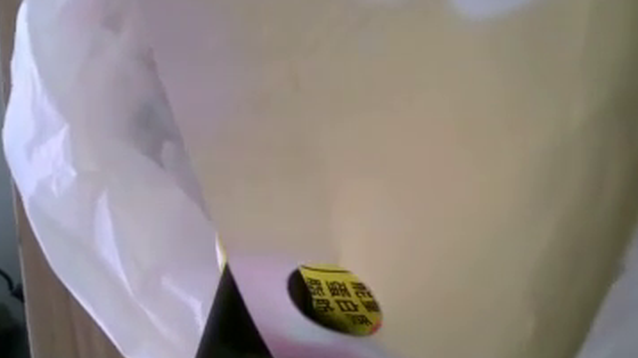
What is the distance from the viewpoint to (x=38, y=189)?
0.689 feet

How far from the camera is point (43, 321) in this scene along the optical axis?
0.809 ft

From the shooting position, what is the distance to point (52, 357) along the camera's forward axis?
0.798 ft

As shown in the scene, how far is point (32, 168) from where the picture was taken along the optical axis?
0.699 ft

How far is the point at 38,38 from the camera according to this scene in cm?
22.4

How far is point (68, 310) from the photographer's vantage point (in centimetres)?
24.8

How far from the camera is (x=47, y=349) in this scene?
0.801ft
